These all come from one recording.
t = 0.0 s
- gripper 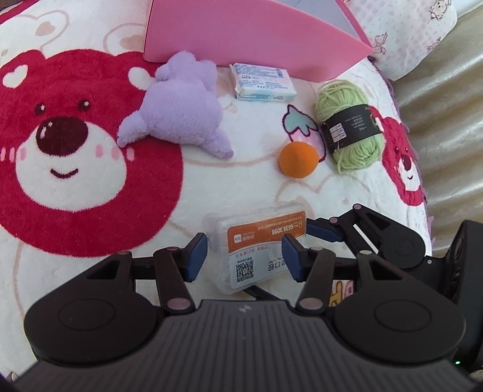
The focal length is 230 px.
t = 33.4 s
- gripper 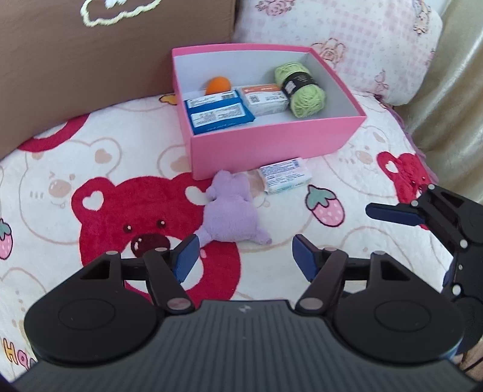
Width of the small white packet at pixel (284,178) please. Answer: Approx. 4.5 cm.
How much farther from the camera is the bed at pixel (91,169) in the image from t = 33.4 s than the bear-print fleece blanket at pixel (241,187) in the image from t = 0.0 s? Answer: 9.0 cm.
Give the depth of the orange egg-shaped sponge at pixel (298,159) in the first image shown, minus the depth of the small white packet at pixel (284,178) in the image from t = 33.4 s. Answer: -12.2 cm.
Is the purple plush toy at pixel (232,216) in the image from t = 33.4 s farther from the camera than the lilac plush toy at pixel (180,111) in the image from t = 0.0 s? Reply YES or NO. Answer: YES.
